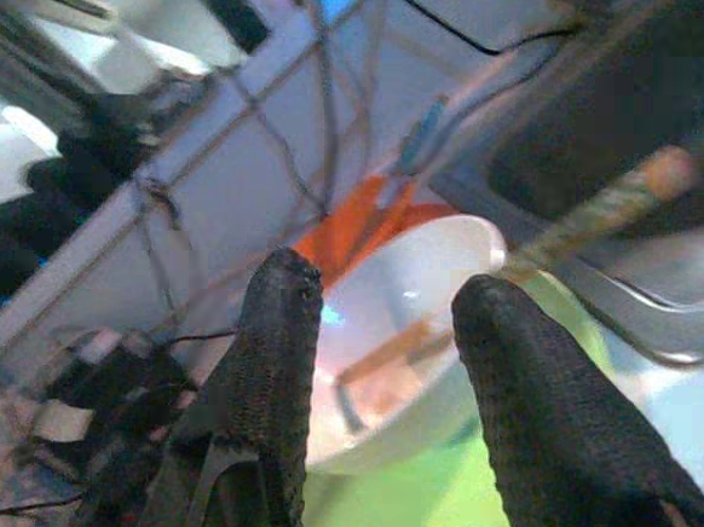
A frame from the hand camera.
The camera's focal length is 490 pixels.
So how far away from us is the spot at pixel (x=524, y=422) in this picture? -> approx. 6.9 cm
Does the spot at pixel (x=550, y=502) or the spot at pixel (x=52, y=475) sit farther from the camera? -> the spot at pixel (x=52, y=475)
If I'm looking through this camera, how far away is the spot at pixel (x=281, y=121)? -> approx. 55.8 cm
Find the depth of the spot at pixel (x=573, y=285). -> approx. 27.5 cm
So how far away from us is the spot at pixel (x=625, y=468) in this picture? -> approx. 5.6 cm
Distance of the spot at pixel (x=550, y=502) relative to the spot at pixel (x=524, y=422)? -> approx. 1.1 cm
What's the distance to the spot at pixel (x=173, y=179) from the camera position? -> approx. 56.6 cm
